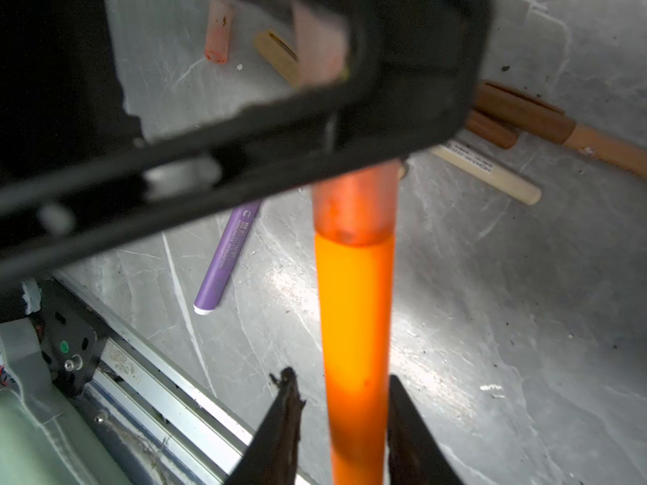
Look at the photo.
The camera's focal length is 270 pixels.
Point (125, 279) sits 25 cm from the camera.
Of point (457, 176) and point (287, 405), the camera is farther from point (457, 176).
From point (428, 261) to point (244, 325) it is 14 cm.
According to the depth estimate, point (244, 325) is 21 cm from the camera.
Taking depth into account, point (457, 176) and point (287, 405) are 15 cm apart.
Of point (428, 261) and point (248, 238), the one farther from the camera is point (248, 238).
